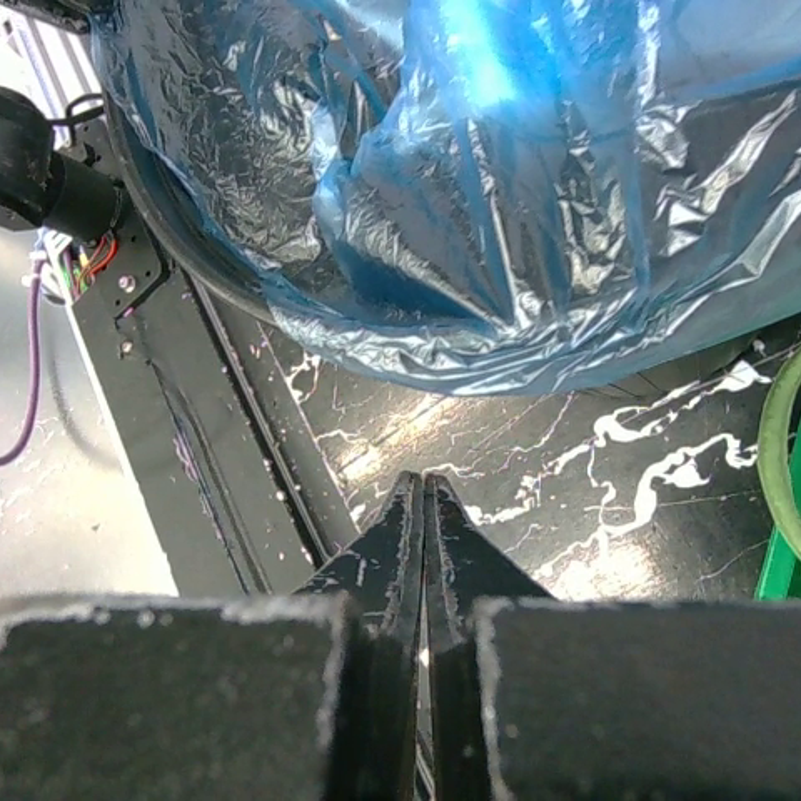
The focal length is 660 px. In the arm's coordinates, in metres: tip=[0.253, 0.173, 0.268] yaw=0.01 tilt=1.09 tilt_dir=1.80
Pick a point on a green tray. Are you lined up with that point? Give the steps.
Green tray: at (785, 579)
Going straight down, the gripper lands at: (606, 511)
Offset right in the picture ~ 0.086 m
Offset up in the picture ~ -0.033 m
Picture right, in the arm's axes = (cos(yaw), sin(yaw)) = (cos(0.01), sin(0.01)) = (1.000, 0.010)
Picture up, in the arm's axes = (-sin(yaw), cos(yaw)) = (-0.010, 1.000)
Move = offset right * picture right + offset up * picture up = 0.086 * (1.000, 0.010) + (-0.033) * (-0.010, 1.000) = (0.086, -0.032) m
Target = tip + move = (0.253, 0.173) + (0.086, -0.032) = (0.339, 0.141) m
Distance to move = sqrt(0.086**2 + (-0.032)**2) = 0.092 m
Lined up (within 0.02 m)? 0.092 >= 0.02, so no
